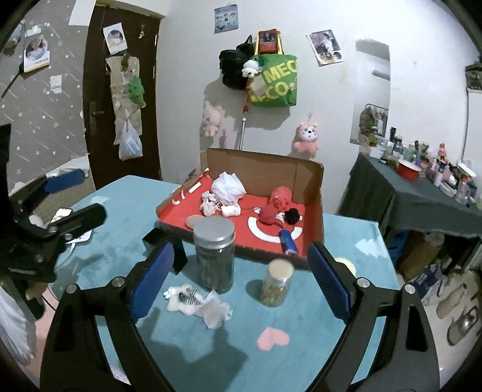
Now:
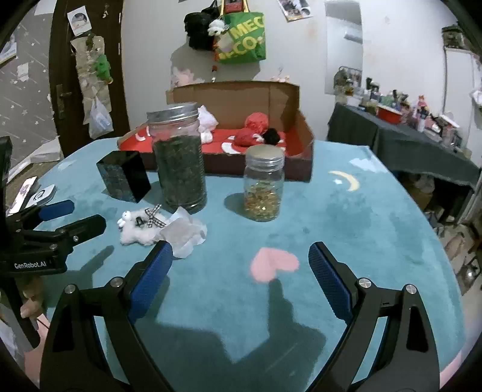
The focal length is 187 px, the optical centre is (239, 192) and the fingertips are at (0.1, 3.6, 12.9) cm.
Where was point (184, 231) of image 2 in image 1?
[217, 311]
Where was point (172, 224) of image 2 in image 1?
[207, 304]
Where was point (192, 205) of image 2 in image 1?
[222, 289]
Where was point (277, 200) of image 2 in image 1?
[286, 292]
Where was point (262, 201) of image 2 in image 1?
[274, 294]
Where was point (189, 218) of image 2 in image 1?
[220, 300]
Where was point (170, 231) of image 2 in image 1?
[207, 311]
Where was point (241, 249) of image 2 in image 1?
[253, 327]
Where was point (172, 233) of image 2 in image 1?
[208, 313]
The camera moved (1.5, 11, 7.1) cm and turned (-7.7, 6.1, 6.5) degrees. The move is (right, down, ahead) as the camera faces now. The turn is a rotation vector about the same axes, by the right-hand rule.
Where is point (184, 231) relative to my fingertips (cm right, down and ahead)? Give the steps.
In image 1: (217, 311)
Lens distortion: too large to triangulate
Depth by eye ≈ 18.2 cm
Right of the camera ≈ -5.6 cm
Down from the camera ≈ 3.9 cm
From the fingertips = (right, down, depth) - fingertips = (-5.6, 3.9, 18.2) - (0.1, 3.6, 12.9) = (-5.7, 0.3, 5.3) cm
Would the fingertips close on that exact spot? no
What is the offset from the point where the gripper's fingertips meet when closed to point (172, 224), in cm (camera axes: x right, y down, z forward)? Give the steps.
In image 1: (207, 304)
Lens distortion: too large to triangulate
Depth by eye ≈ 19.0 cm
Right of the camera ≈ -7.2 cm
Down from the camera ≈ 3.4 cm
From the fingertips = (right, down, depth) - fingertips = (-7.2, 3.4, 19.0) - (0.1, 3.6, 12.9) = (-7.3, -0.2, 6.1) cm
Would the fingertips close on that exact spot? no
